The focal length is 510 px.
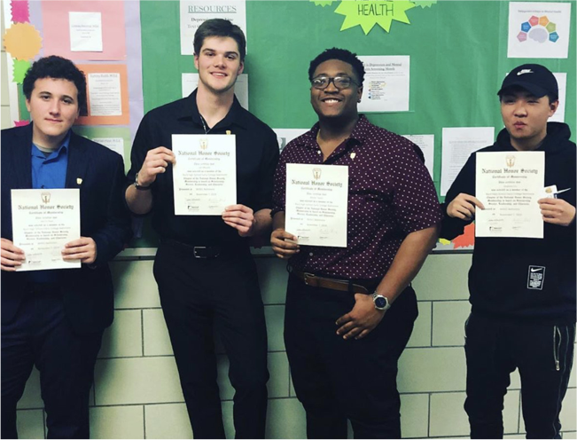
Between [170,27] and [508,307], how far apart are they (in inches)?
61.5

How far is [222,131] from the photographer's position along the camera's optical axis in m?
1.79

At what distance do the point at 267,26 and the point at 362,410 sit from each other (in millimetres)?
1439

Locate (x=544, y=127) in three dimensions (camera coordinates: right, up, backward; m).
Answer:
(0.81, 0.29, -1.60)

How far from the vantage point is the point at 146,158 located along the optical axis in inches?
64.9

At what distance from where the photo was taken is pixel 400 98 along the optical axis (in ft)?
6.65

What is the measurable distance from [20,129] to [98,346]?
2.67 ft

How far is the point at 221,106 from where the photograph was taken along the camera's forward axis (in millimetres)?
1821

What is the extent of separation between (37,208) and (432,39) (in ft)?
5.18

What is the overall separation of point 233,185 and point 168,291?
1.53ft

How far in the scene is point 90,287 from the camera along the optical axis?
1769mm

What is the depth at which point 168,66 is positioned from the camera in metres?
1.96

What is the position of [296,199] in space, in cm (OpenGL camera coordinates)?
(3, 7, -161)

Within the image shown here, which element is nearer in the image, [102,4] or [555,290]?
[555,290]

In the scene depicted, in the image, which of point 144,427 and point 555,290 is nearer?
point 555,290

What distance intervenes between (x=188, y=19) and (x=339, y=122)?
0.76 metres

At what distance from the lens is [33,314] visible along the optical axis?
1697mm

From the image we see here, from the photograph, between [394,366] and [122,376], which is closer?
[394,366]

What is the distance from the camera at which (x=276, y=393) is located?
7.11 feet

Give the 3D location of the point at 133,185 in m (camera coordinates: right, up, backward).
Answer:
(-0.53, 0.12, -1.74)

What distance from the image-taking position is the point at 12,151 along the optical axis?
5.53 ft
